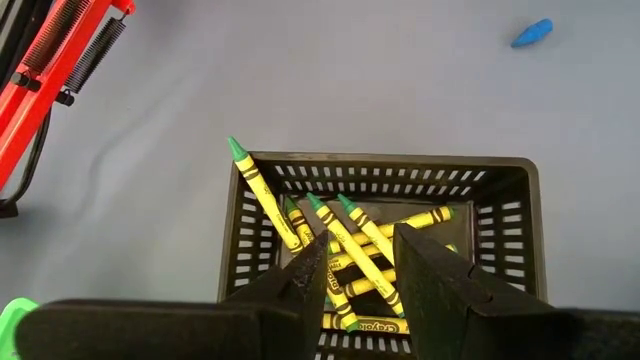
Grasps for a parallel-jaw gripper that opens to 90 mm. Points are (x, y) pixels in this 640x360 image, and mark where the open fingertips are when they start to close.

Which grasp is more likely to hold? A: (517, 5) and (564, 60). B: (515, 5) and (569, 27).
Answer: A

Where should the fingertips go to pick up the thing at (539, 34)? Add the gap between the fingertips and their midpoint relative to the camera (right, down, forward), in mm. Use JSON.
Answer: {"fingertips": [[516, 20], [543, 56]], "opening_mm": 32, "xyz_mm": [142, -100, 220]}

